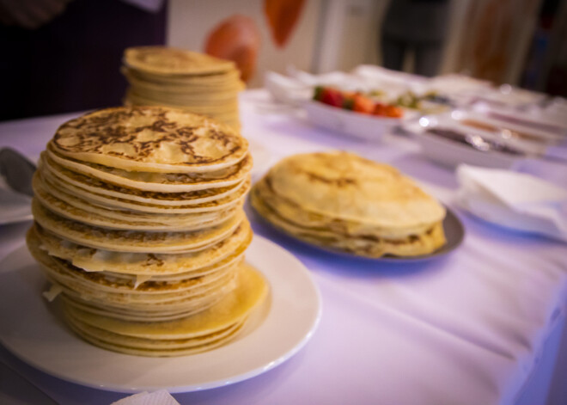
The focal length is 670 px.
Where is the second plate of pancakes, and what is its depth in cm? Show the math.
Pixel: (355, 208)
Edge pixels: (255, 184), (463, 236)
Apparent span = sqrt((463 - 255)^2 + (236 - 184)^2) = 214 px
Real span ≈ 25.9 cm
Depth = focal length * real span / apparent span = 670 * 25.9 / 214 = 81.1 cm
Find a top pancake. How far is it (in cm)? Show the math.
Pixel: (151, 141)
Edge pixels: (55, 134), (247, 146)
Apparent span = sqrt((247 - 55)^2 + (146 - 134)^2) = 192 px
Real span ≈ 17.7 cm
Depth = focal length * real span / apparent span = 670 * 17.7 / 192 = 61.8 cm
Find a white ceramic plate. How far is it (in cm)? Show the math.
Pixel: (353, 120)
Edge pixels: (307, 114), (417, 114)
Apparent span = 417 - 307 = 110 px
Real span ≈ 20.7 cm
Depth = focal length * real span / apparent span = 670 * 20.7 / 110 = 126.1 cm
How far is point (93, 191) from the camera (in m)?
0.568
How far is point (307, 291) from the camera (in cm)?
67.9
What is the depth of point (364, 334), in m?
0.687
